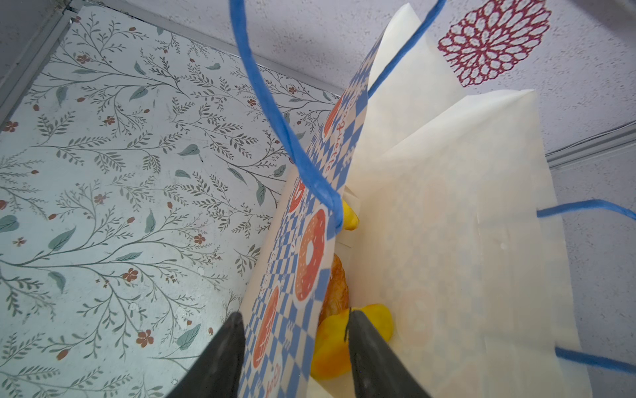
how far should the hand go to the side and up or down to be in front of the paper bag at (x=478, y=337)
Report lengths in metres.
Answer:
0.133m right, 0.072m down
